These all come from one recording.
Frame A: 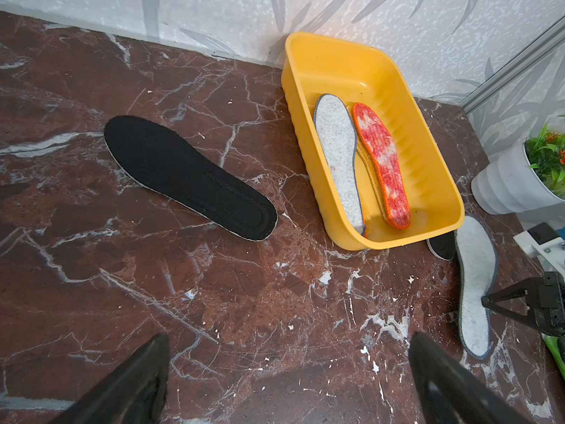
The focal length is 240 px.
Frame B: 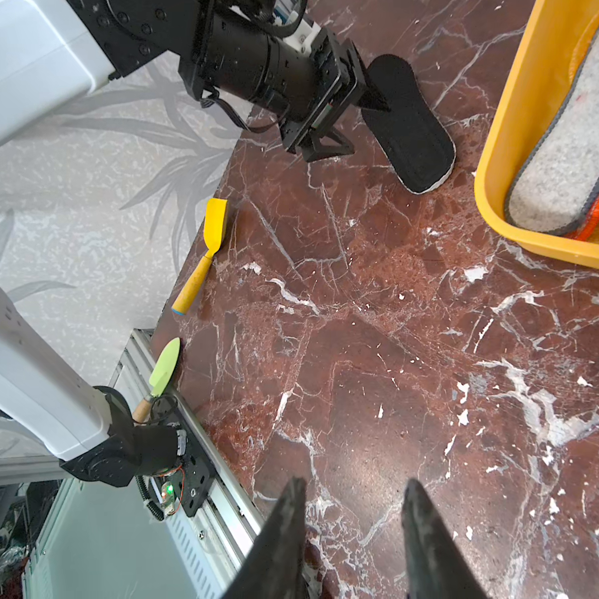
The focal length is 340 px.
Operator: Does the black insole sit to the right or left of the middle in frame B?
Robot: right
